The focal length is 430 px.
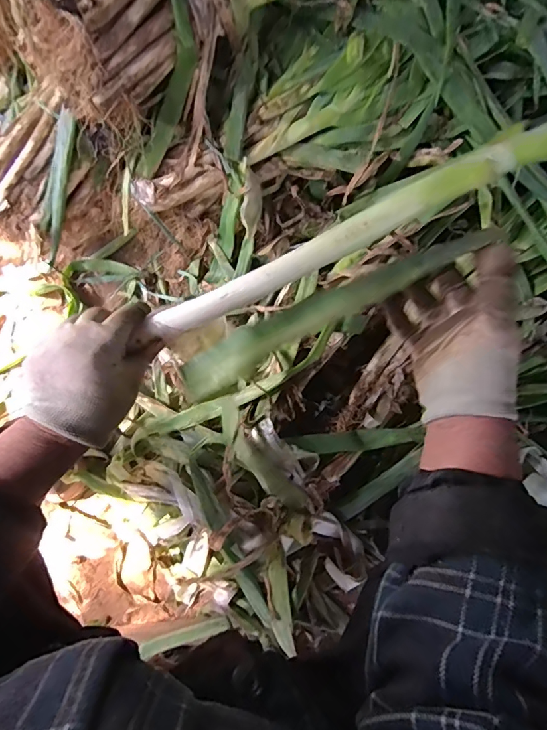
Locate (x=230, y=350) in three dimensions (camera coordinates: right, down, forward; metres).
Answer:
(-0.034, -0.012, 0.342)

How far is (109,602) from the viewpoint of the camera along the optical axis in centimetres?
71.1

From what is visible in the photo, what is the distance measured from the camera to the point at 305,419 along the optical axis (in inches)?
30.04

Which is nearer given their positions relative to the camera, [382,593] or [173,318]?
[382,593]

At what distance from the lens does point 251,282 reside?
349mm

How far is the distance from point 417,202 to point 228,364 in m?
0.189

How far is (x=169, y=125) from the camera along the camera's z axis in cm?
75.4

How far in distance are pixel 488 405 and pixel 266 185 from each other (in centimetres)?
64.3

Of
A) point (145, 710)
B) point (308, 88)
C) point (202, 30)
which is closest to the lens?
point (145, 710)

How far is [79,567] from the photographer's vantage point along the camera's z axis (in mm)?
724

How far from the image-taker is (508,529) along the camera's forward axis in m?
0.275

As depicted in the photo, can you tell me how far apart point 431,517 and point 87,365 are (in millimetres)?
275

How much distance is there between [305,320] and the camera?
0.344 m

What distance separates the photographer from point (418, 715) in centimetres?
23.8

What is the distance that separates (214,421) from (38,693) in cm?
52.7

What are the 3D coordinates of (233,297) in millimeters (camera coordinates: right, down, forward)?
(-33, -55, 354)

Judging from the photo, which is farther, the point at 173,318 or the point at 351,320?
the point at 351,320

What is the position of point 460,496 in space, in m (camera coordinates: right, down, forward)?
(0.124, 0.088, 0.287)

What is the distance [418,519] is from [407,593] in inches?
1.87

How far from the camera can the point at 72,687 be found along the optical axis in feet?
0.668

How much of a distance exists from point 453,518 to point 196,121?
0.748m

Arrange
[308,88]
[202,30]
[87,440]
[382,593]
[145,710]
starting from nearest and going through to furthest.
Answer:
[145,710] → [382,593] → [87,440] → [202,30] → [308,88]

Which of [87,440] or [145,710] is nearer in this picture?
[145,710]
